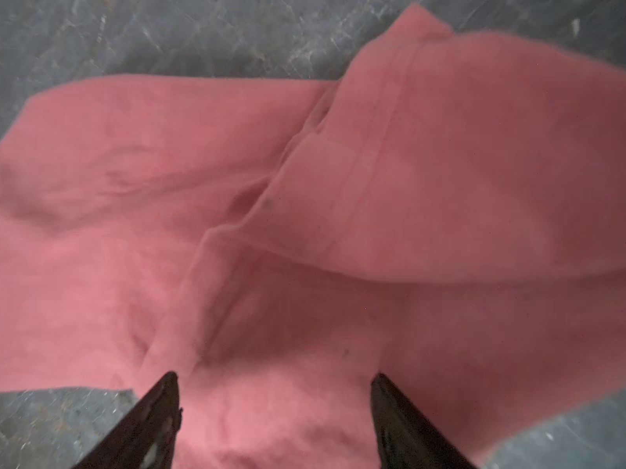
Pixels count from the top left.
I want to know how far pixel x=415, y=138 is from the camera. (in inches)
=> Somewhere near 4.7 inches.
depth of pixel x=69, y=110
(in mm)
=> Somewhere near 141 millimetres.
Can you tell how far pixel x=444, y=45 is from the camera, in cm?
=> Looks like 11.8 centimetres.
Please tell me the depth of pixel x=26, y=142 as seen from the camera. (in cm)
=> About 14.2 centimetres.
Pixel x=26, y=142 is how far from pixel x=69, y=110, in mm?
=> About 37 millimetres.
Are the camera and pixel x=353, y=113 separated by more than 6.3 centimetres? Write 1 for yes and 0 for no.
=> 1
